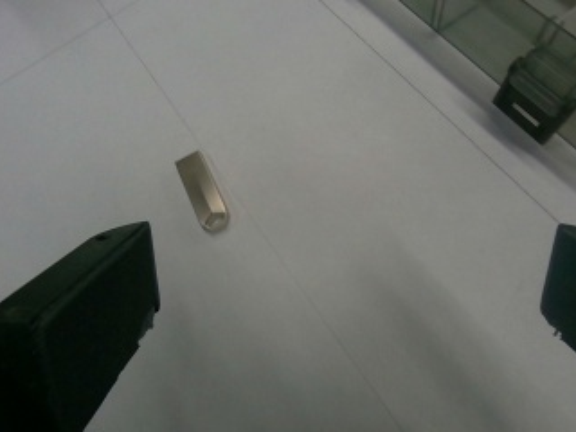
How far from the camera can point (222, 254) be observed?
0.528 ft

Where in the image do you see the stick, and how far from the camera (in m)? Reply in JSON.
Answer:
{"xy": [202, 191], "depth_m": 0.169}

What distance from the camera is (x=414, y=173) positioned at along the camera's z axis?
157mm

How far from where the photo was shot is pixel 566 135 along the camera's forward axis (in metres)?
0.143

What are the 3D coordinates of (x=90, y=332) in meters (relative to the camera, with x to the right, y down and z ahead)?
(-0.032, 0.019, 0.067)

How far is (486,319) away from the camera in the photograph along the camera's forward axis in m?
0.134

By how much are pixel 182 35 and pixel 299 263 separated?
13.8cm

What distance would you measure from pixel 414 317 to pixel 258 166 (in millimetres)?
89

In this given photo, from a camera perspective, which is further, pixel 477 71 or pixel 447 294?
pixel 477 71

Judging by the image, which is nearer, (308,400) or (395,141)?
(308,400)

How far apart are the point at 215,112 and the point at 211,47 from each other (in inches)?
1.55

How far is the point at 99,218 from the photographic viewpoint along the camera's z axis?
0.177 metres

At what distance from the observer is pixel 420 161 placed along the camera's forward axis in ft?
0.518

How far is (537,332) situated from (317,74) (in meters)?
0.139

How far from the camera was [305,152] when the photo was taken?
17.0 centimetres

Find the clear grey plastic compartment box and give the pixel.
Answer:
(562, 62)

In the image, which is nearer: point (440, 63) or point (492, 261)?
point (492, 261)

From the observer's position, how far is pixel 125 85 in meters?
0.201

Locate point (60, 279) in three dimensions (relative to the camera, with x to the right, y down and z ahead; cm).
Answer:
(-3.7, 1.1, 6.7)
